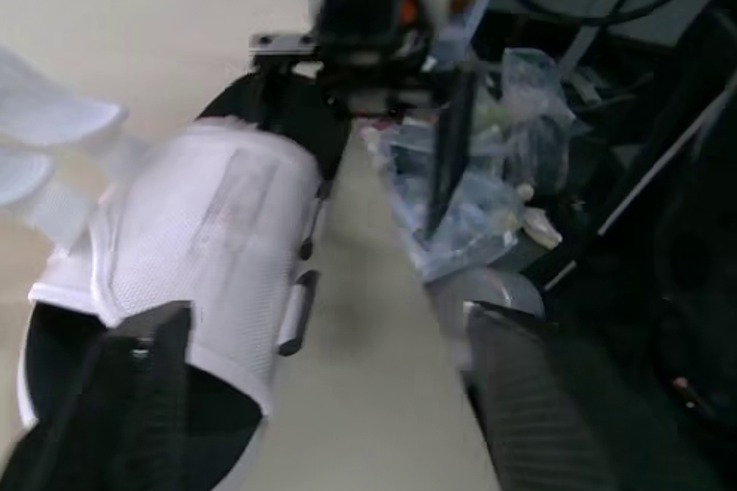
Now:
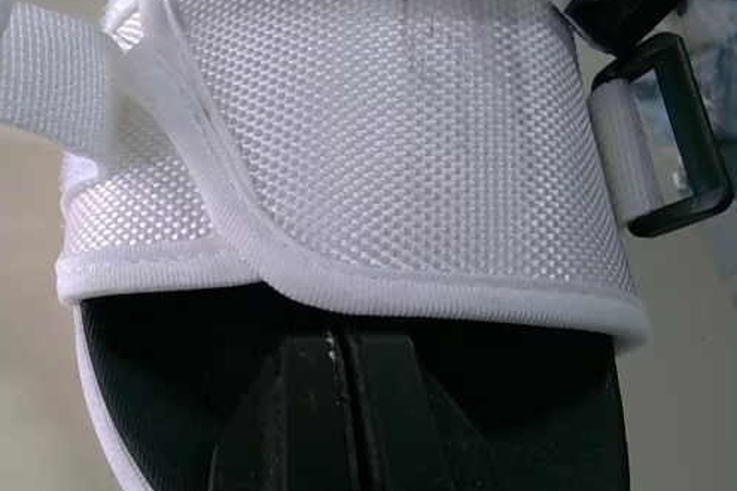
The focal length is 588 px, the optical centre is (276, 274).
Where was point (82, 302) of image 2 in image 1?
on the gripper
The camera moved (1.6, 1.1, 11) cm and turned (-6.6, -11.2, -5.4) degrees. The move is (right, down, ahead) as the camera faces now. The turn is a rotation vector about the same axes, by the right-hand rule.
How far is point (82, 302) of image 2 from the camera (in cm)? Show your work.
Match in image 1: it moves with the camera, so can't triangulate
Depth by eye ≈ 10.4 cm
